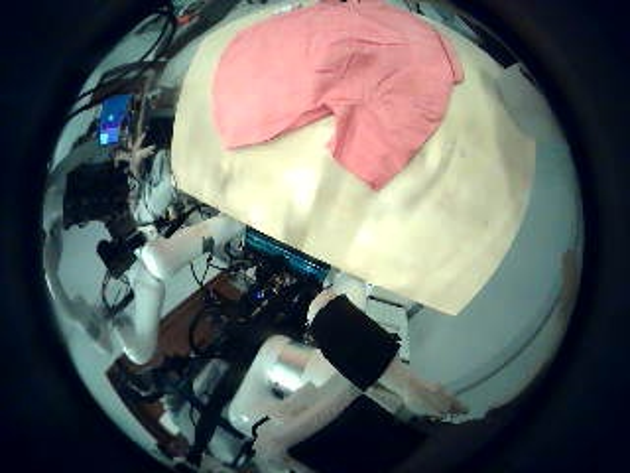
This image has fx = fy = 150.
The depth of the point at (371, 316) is 101 cm.
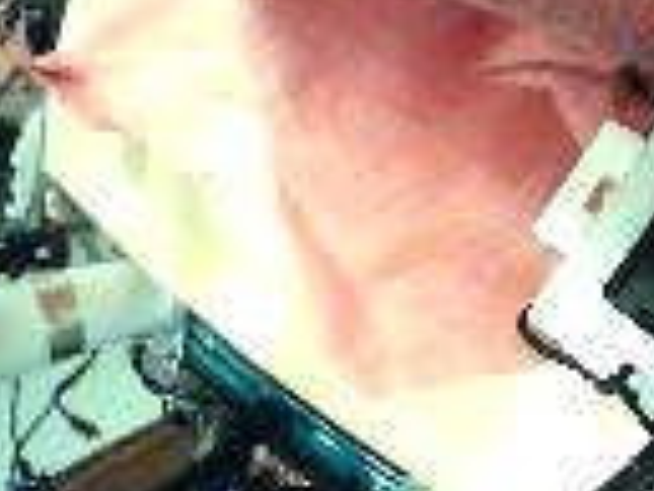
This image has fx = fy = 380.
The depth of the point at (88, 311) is 39 cm.
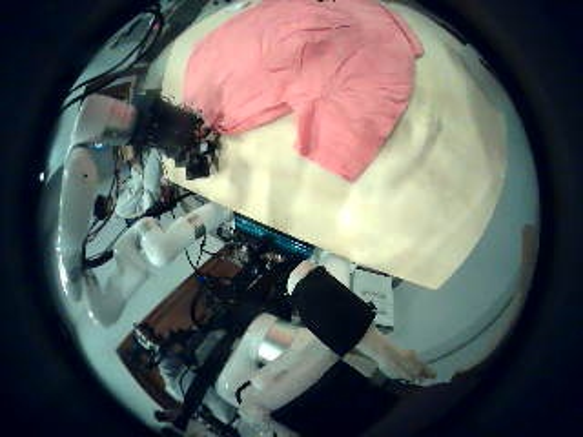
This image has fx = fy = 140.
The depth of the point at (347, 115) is 19 cm.
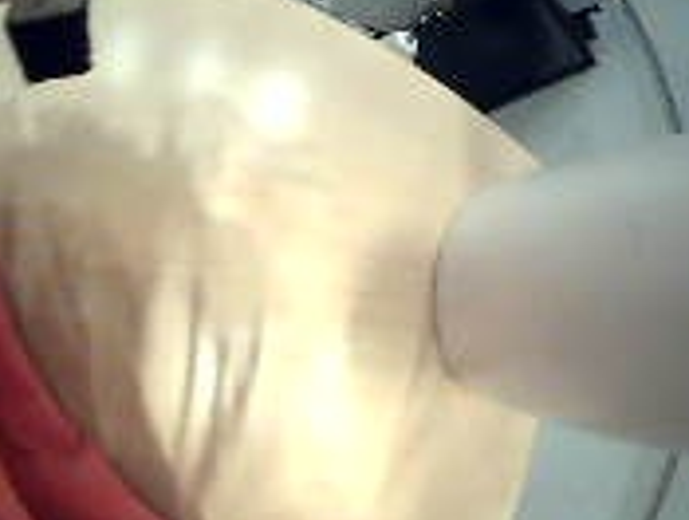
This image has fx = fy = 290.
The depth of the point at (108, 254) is 11 cm.
